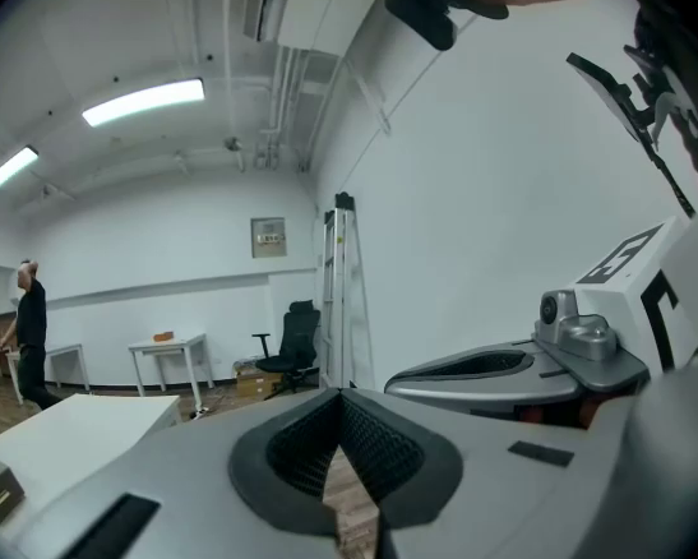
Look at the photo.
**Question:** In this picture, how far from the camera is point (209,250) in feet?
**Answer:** 6.9

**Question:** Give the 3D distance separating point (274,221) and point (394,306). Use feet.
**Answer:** 6.7

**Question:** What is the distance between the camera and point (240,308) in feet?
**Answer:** 7.5

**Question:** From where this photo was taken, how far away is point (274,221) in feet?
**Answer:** 8.1

